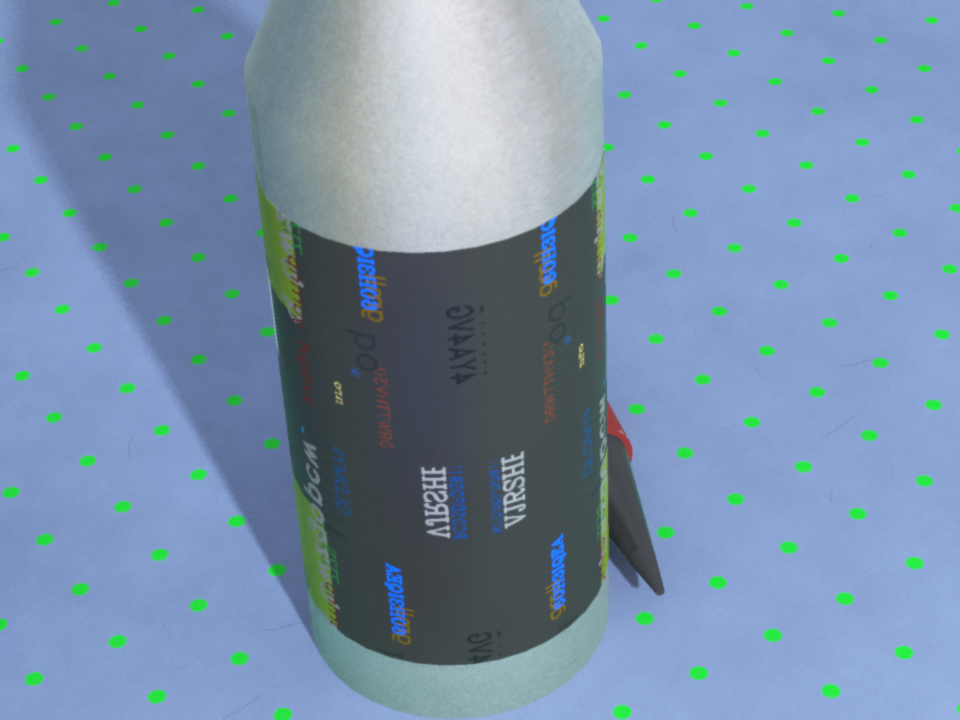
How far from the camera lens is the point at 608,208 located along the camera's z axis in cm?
58.6

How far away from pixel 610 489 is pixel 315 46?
14.4 centimetres

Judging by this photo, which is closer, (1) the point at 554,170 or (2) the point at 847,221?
(1) the point at 554,170

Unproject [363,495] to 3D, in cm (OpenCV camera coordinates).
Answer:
(-2.1, 2.5, 42.1)

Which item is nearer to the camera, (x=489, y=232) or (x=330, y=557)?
(x=489, y=232)

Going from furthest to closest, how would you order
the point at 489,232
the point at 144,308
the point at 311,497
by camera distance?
the point at 144,308
the point at 311,497
the point at 489,232

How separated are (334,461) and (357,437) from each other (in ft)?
0.034

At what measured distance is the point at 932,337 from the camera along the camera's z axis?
1.770 ft

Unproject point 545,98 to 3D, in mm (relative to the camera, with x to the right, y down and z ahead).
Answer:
(11, -43, 375)

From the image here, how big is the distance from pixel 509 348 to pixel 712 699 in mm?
97

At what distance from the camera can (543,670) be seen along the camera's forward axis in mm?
451

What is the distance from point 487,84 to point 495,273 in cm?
3.4

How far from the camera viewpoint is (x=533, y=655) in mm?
447

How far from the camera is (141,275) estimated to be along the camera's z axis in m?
0.572

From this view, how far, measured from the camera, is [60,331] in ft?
1.823

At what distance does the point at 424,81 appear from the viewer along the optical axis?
1.206 feet

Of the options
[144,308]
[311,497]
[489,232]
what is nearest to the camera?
[489,232]

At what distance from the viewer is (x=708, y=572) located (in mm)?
481

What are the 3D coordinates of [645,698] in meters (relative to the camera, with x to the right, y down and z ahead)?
(0.033, 0.067, 0.454)

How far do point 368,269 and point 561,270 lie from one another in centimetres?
3.4

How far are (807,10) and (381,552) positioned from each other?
29.1cm

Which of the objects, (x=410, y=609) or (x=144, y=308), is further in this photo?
(x=144, y=308)

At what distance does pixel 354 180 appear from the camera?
37.6cm
